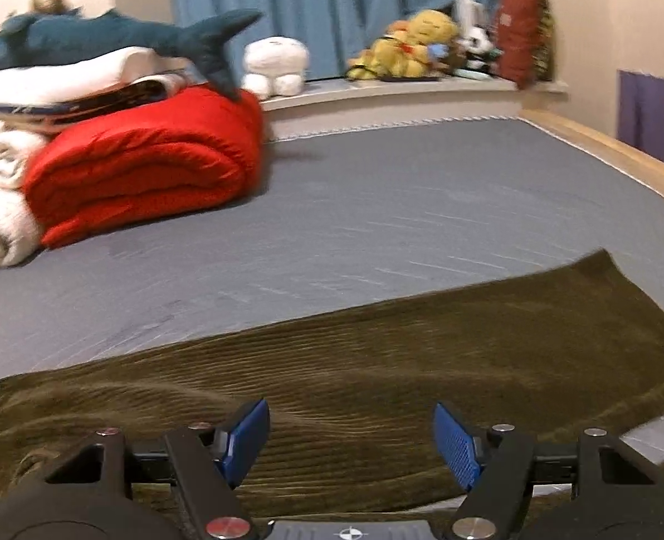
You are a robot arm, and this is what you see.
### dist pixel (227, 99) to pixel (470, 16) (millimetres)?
They're about 1301 mm apart.

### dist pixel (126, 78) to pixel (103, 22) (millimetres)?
They're about 297 mm apart.

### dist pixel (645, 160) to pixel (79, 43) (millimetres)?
They're about 1600 mm apart.

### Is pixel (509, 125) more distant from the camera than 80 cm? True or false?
true

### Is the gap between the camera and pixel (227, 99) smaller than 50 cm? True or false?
false

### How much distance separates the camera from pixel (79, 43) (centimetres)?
Depth: 91.3 cm.

